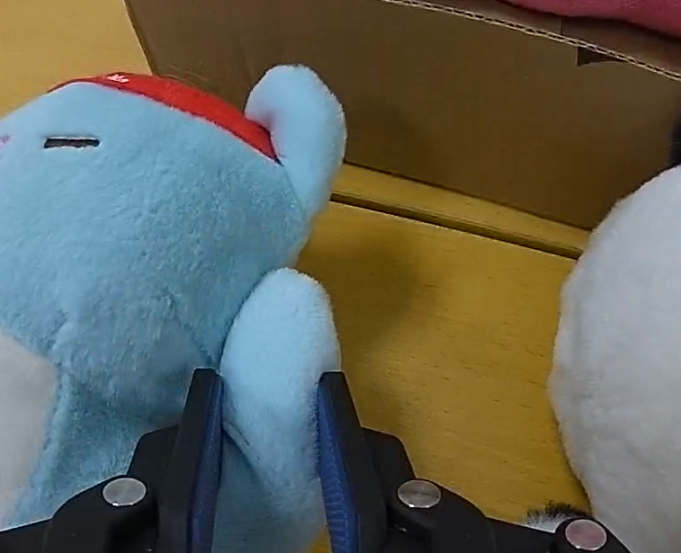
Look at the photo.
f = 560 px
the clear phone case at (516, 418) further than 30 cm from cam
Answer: No clear phone case in view, so I can't say.
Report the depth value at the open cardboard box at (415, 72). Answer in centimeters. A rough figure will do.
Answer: 16 cm
